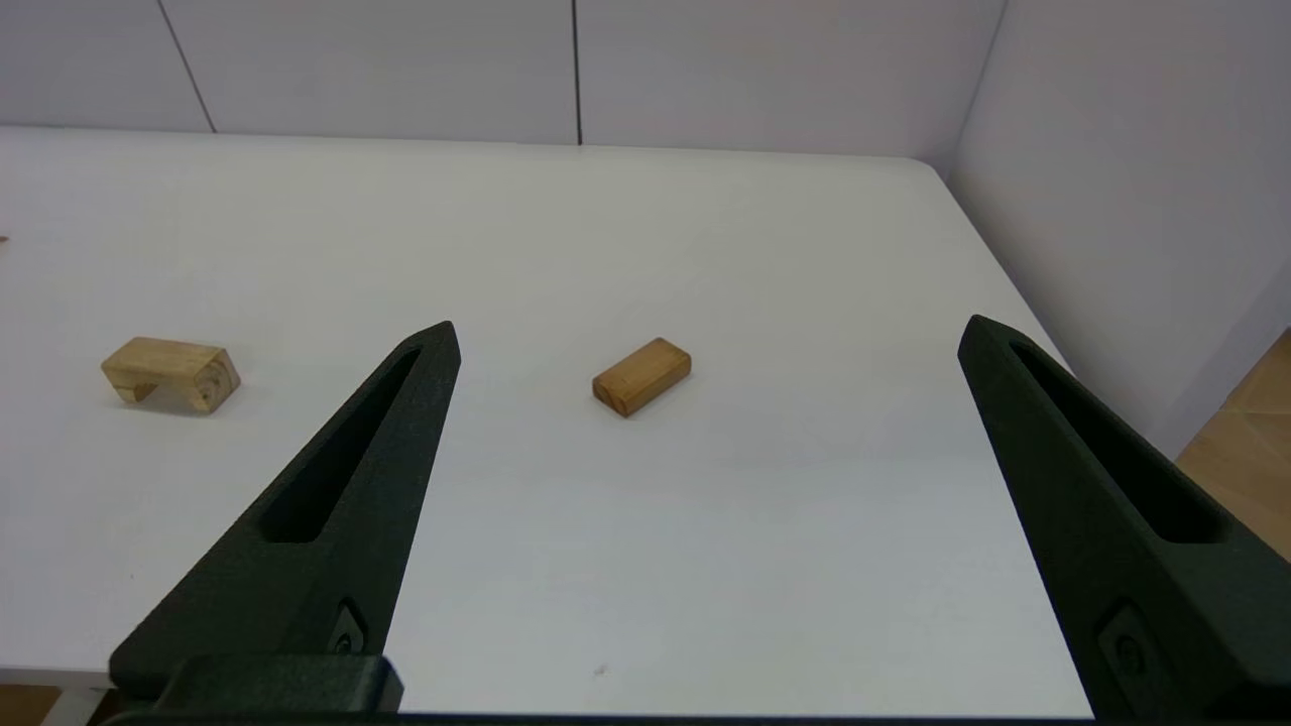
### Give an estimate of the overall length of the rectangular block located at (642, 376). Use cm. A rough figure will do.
~6 centimetres

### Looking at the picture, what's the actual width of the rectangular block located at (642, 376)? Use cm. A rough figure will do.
~3 centimetres

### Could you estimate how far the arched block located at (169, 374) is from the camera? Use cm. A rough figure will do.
~36 centimetres

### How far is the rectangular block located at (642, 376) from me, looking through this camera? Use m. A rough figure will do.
~0.39 metres

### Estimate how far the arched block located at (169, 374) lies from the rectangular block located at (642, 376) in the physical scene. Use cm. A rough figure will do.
~26 centimetres

